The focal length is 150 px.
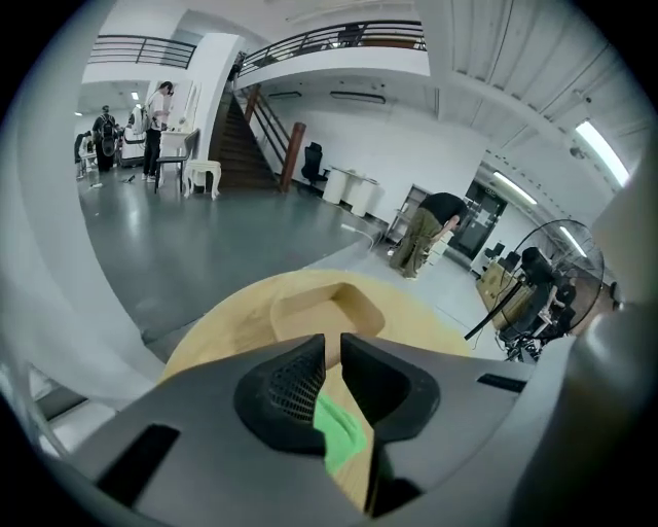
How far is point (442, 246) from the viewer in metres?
2.991

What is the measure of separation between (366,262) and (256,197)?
72.80 inches

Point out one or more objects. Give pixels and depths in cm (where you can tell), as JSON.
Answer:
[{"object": "cloth", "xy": [339, 438]}, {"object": "container", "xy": [331, 306]}, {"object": "person", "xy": [427, 232], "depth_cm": 177.1}]

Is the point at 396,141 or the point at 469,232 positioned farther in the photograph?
the point at 469,232

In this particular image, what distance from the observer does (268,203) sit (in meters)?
1.990

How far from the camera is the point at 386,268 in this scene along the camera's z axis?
2.166m

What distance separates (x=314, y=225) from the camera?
181.8cm

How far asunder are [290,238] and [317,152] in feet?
9.929

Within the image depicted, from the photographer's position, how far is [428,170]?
98.80 inches

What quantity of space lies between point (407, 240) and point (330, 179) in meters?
2.108

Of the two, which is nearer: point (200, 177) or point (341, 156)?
point (200, 177)

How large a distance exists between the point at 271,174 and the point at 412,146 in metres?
2.887

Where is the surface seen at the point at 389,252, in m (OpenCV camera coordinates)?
(1.037, -0.125, 2.633)

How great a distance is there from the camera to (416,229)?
1882 millimetres

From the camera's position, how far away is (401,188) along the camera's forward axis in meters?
2.890

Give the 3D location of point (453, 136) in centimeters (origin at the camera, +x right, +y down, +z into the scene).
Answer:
(236.2, -236.0, 201.1)

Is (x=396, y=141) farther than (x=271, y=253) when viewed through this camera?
Yes

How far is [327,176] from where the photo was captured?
3612 mm
